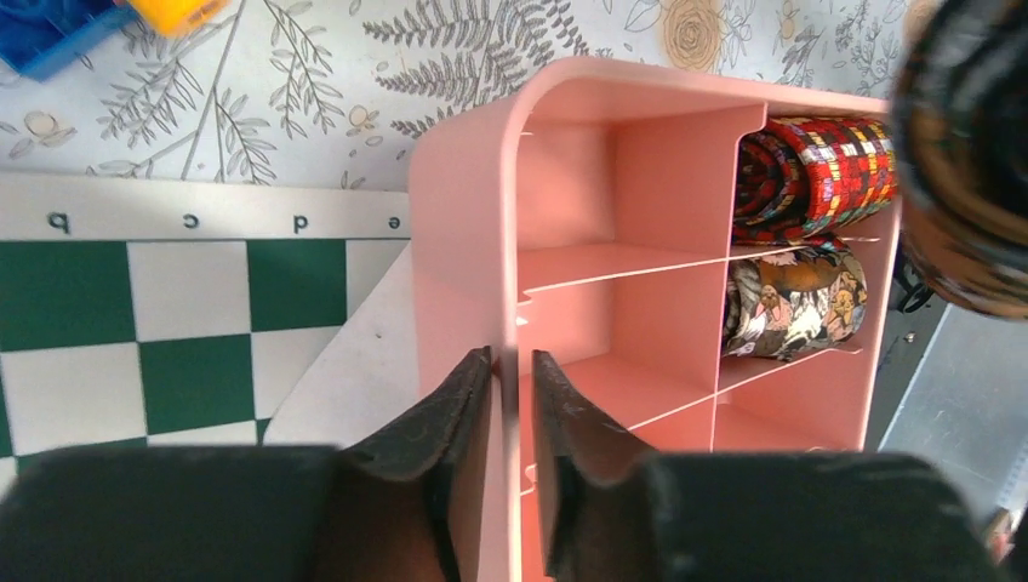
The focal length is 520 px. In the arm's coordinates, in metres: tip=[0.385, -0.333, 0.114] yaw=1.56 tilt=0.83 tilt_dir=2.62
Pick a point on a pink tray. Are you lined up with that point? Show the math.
Pink tray: at (572, 181)
Where the gripper would land if it went straight down: (508, 362)
Gap right in the picture ≈ 0.072 m
Gap up in the picture ≈ 0.055 m
Picture right, in the arm's axes = (cos(yaw), sin(yaw)) = (cos(1.56), sin(1.56)) = (0.011, 1.000)
Picture up, in the arm's axes = (-sin(yaw), cos(yaw)) = (-1.000, 0.011)
Move = gap right * picture right + gap up * picture up = 0.072 * (0.011, 1.000) + 0.055 * (-1.000, 0.011) = (-0.054, 0.073) m
New position = tip + move = (0.385, -0.333) + (-0.054, 0.073) = (0.331, -0.260) m
Distance to move = sqrt((-0.054)^2 + 0.073^2) = 0.091 m
Lined up (within 0.02 m)? 0.091 >= 0.02, so no
